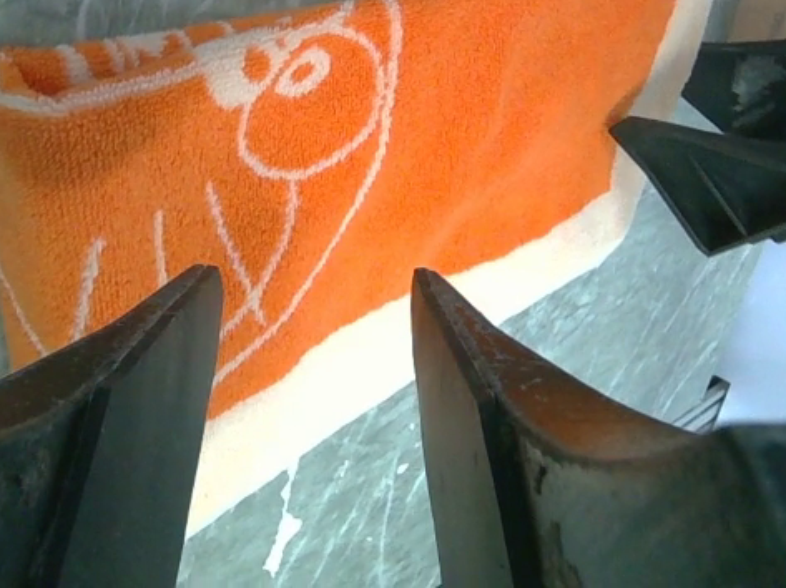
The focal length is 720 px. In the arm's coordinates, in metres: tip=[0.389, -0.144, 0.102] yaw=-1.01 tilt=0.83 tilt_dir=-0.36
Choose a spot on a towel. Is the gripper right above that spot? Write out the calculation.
Towel: at (328, 147)
Spot straight below the gripper: (161, 179)
Gap right in the picture ≈ 0.061 m
Gap up in the picture ≈ -0.005 m, ignoring height (the point only appears above the landing spot because of the viewpoint)
Picture right, in the arm's axes = (cos(yaw), sin(yaw)) = (cos(-1.01), sin(-1.01)) = (0.532, -0.847)
Picture up, in the arm's axes = (-sin(yaw), cos(yaw)) = (0.847, 0.532)
Move = gap right · picture right + gap up · picture up = 0.061 · (0.532, -0.847) + (-0.005) · (0.847, 0.532) = (0.028, -0.054) m
Target = tip + move = (0.389, -0.144) + (0.028, -0.054) = (0.417, -0.198) m
Distance to move = √(0.028² + (-0.054)²) = 0.061 m
Lined up (within 0.02 m)? 0.061 ≥ 0.02, so no
